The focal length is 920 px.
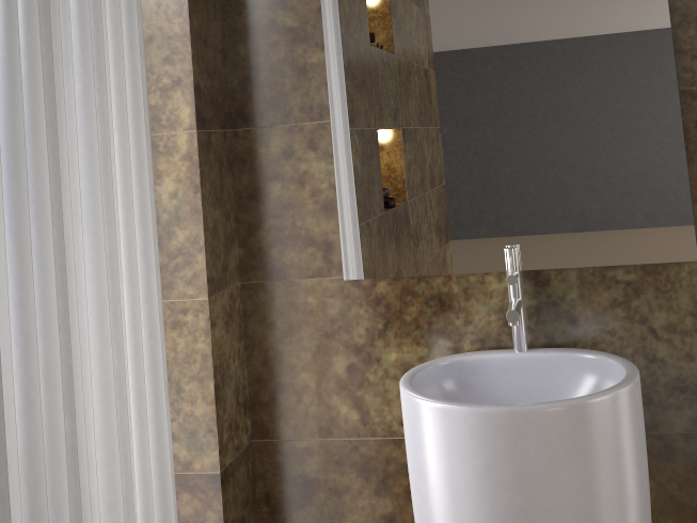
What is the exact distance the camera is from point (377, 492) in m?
2.21

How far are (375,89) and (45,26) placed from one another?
909 mm

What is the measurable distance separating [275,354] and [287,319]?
9cm

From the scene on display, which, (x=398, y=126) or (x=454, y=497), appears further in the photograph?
(x=398, y=126)

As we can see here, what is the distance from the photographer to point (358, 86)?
2082 millimetres

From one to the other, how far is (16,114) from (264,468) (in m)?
1.24

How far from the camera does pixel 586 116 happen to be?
6.49 feet

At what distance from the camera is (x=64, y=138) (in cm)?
137

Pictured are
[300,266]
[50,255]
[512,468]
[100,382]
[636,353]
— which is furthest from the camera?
[300,266]

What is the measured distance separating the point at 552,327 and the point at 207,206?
0.79 m

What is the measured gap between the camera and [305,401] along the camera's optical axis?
222 centimetres

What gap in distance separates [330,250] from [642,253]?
685 millimetres

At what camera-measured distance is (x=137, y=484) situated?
5.35 ft

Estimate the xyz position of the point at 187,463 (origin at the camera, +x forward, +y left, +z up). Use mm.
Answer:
(2085, 338, -412)

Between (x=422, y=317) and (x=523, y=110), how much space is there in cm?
51

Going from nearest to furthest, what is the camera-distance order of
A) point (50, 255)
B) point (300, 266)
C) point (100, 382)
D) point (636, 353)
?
point (50, 255) → point (100, 382) → point (636, 353) → point (300, 266)

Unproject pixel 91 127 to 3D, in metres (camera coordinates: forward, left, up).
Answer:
(1.45, 0.41, 0.21)

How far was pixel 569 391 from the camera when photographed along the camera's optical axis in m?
2.00

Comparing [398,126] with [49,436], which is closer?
[49,436]

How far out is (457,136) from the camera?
205 centimetres

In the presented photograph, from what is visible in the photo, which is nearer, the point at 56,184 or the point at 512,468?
the point at 56,184

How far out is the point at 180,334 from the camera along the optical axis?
2052mm

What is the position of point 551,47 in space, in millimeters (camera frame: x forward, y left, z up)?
(1972, -446, 462)
